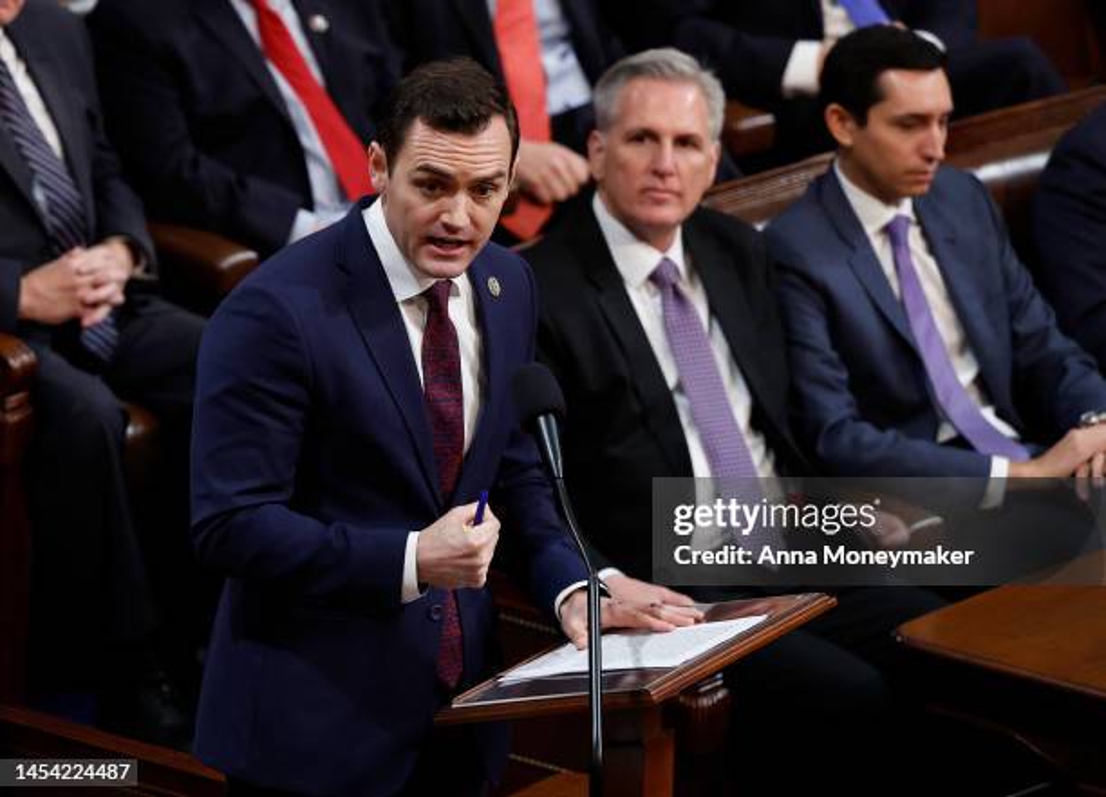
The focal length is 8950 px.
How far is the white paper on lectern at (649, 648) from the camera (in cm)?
991.6
